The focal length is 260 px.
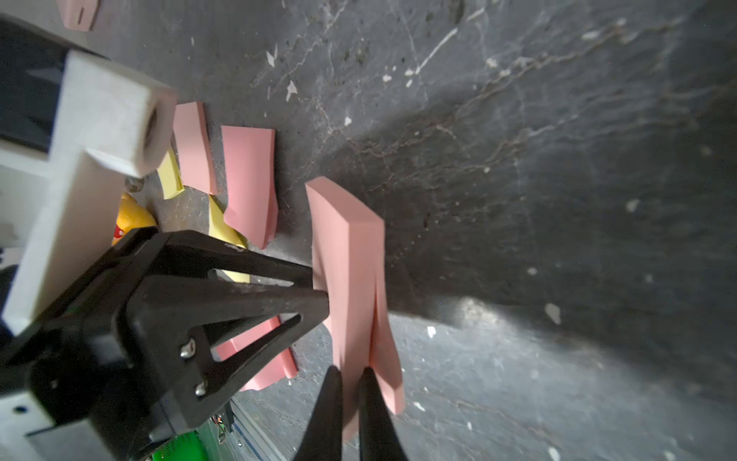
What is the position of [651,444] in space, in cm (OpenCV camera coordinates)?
(9.4, 6.3, 8.2)

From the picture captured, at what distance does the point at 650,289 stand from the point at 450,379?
0.274 ft

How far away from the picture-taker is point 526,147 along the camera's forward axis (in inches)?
3.32

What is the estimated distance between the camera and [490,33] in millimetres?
83

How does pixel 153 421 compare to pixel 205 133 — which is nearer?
pixel 153 421

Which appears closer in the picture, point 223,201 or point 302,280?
point 302,280

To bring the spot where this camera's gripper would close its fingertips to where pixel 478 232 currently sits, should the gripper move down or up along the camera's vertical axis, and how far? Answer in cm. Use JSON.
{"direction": "up", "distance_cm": 5.0}

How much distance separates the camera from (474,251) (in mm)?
104

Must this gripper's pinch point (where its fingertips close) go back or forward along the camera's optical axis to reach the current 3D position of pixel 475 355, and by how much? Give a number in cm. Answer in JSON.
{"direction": "forward", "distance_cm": 2.0}

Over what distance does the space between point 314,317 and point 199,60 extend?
21.8cm

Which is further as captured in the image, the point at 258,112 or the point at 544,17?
the point at 258,112

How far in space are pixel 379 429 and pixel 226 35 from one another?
22.8 centimetres

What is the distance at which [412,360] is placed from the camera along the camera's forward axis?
0.460 ft

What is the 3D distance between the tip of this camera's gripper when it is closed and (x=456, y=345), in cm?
5.3

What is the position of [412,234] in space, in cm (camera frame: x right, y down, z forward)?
(2.7, 0.1, 12.0)

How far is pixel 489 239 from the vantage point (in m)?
0.10

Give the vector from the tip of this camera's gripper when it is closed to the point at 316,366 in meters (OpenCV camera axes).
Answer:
(-0.032, 0.052, 0.115)

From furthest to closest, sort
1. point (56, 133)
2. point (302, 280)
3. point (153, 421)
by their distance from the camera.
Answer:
point (302, 280)
point (153, 421)
point (56, 133)

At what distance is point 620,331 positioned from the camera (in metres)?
0.08

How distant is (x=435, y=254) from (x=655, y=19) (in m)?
0.09

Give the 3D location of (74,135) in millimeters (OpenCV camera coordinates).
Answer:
(-80, -26, 74)

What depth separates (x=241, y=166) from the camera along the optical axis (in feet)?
0.66

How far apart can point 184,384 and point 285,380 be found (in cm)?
18.4

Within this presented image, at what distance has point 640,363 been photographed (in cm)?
7.9

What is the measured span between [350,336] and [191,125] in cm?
25.2

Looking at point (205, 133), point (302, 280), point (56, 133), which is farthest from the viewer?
point (205, 133)

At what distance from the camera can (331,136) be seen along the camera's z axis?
139 millimetres
